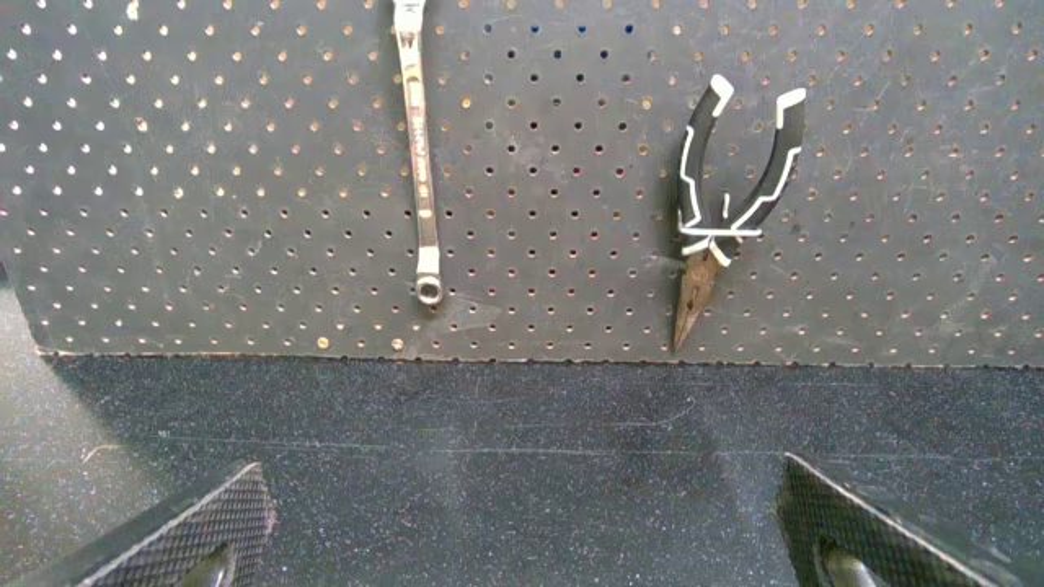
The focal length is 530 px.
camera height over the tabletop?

roughly 0.227 metres

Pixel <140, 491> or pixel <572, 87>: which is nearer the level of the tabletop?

pixel <140, 491>

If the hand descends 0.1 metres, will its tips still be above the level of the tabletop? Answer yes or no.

yes

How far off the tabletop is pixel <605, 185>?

roughly 0.122 metres

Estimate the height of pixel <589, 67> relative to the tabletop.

roughly 0.187 metres

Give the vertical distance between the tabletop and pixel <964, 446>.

roughly 0.000 metres

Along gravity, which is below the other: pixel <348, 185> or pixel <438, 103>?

pixel <348, 185>

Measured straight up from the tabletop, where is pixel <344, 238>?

roughly 0.087 metres

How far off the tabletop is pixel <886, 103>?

roughly 0.169 metres

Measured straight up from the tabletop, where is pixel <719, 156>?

roughly 0.139 metres

